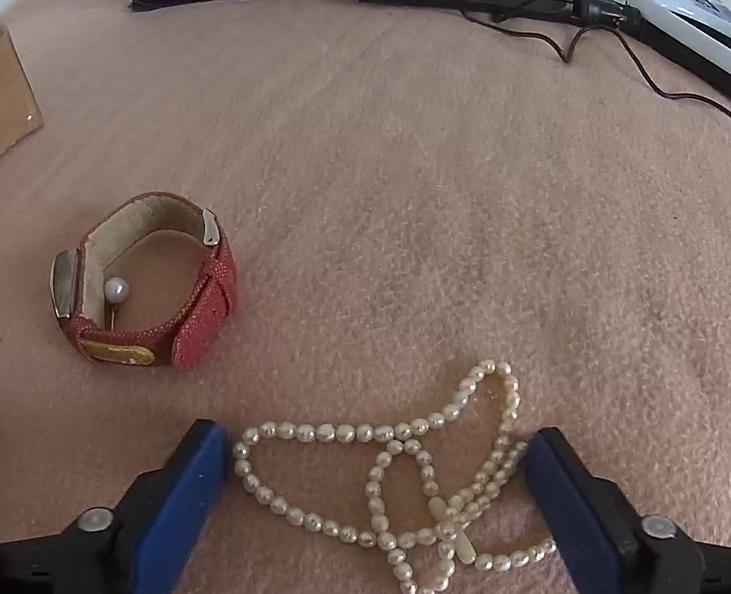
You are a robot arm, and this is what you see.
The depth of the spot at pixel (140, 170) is 18 cm.
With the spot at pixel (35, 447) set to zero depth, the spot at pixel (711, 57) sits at 13 cm.
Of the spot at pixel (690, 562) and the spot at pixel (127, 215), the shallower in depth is the spot at pixel (690, 562).
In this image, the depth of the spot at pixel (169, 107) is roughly 21 cm.
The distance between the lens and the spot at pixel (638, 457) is 11 cm.
